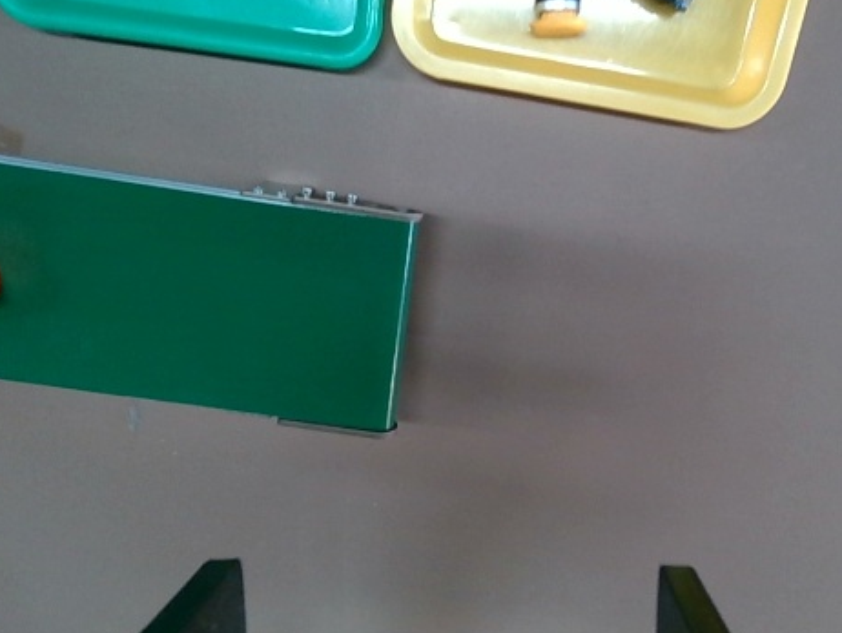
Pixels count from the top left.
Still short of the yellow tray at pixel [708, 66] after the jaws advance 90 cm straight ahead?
No.

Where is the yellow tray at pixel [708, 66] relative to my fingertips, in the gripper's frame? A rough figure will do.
Right: 16 cm / up: 20 cm / forward: 35 cm.

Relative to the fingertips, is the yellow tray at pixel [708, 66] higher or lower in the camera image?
Higher.

